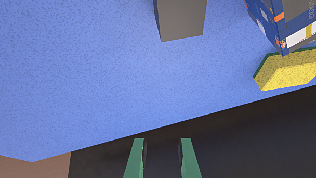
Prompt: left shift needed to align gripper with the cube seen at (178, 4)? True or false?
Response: false

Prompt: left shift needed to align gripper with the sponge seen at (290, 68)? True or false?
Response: false

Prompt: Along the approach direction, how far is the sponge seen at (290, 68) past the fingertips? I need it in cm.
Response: 17.2

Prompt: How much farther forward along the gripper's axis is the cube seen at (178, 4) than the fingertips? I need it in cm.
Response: 9.3

